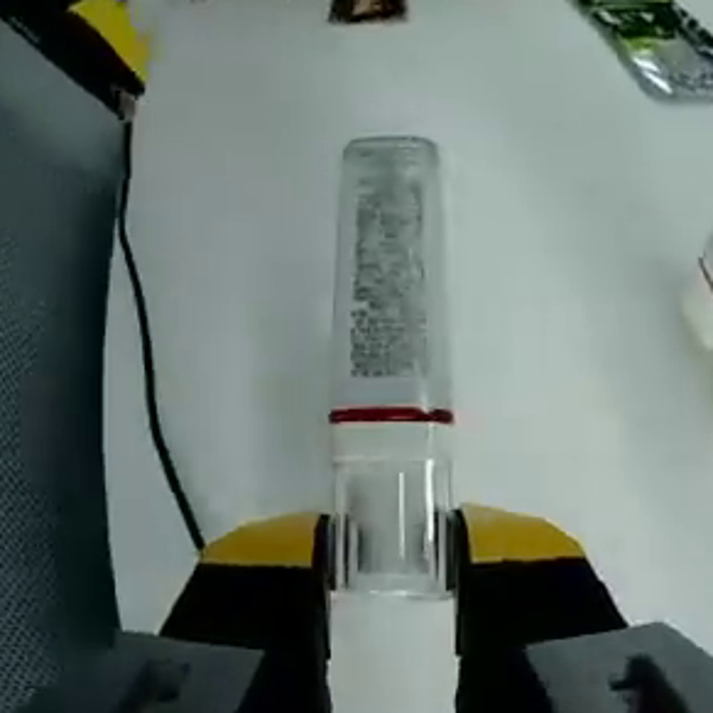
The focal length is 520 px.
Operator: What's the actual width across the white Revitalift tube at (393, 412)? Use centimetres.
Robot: 2.6 cm or so.
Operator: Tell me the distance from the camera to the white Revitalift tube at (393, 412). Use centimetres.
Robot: 11.0 cm.
